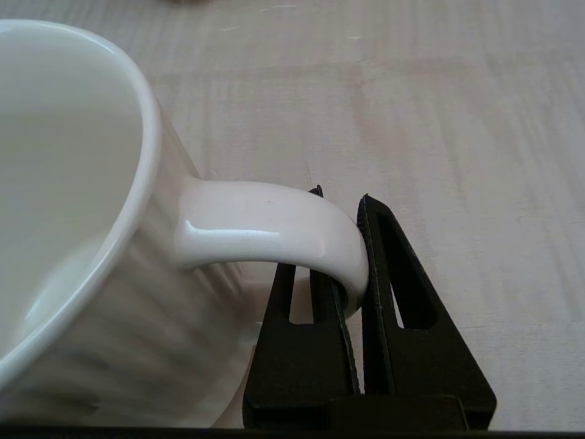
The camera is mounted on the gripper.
1. Is the point at (263, 27) more in the foreground than the point at (343, 201)? Reply YES or NO.
NO
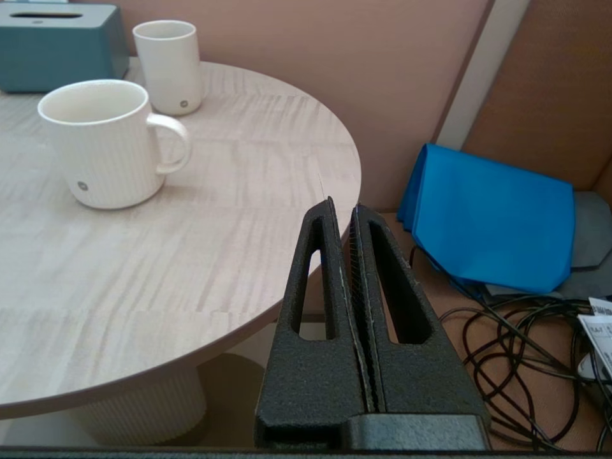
2. Is the point at (607, 21) more in the foreground than the point at (94, 386)? Reply YES or NO.
NO
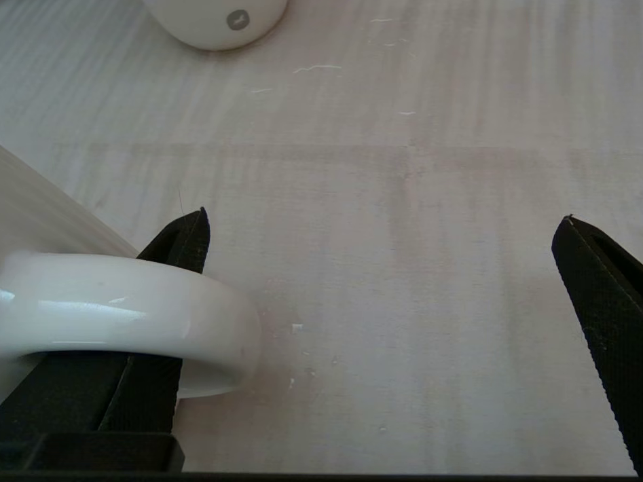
3. Is the point at (187, 172) more in the foreground than the point at (498, 286)? Reply YES or NO.
NO
